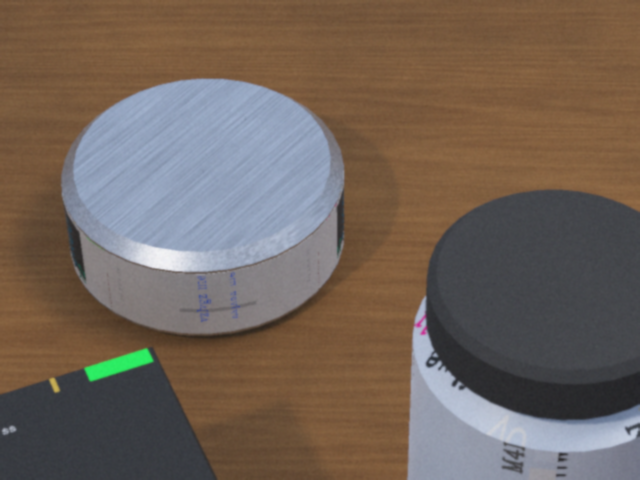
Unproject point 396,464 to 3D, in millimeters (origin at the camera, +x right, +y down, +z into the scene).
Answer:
(21, 63, 532)

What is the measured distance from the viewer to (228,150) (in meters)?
0.574

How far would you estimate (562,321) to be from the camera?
383 millimetres

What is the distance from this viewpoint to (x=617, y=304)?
0.386 metres

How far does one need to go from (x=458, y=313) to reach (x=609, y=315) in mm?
30

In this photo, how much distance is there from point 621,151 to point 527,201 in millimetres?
224

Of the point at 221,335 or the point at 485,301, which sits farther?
the point at 221,335

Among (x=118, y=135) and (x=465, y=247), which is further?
(x=118, y=135)

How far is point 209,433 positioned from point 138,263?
2.07 inches

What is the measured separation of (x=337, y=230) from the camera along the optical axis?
22.54 inches

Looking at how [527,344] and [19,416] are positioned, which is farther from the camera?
[19,416]

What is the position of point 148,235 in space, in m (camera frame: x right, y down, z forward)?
(-0.049, -0.001, 0.548)

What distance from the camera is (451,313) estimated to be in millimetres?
385

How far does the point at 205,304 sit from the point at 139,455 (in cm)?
10.3

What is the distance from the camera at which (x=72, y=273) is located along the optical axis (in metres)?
0.587

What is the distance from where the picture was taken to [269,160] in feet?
1.872

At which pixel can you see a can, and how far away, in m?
[204,206], 0.557 m

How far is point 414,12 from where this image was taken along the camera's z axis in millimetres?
678
